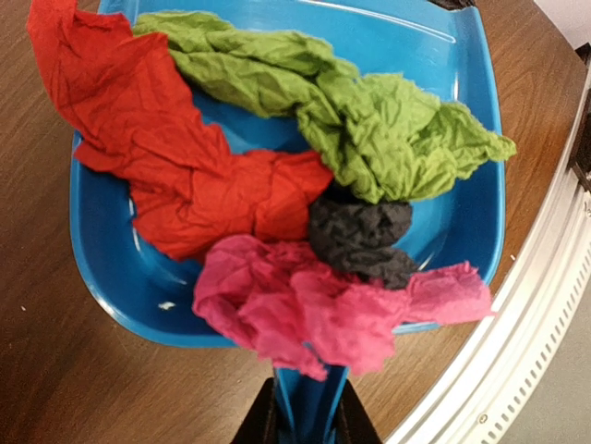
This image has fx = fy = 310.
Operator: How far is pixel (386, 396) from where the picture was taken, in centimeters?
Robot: 21.6
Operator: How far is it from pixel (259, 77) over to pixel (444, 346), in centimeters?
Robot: 24.4
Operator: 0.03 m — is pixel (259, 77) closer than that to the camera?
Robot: No.
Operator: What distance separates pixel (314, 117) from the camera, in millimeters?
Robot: 66
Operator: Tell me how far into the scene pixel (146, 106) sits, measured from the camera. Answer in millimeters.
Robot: 60
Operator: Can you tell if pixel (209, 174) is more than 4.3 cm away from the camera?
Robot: Yes.
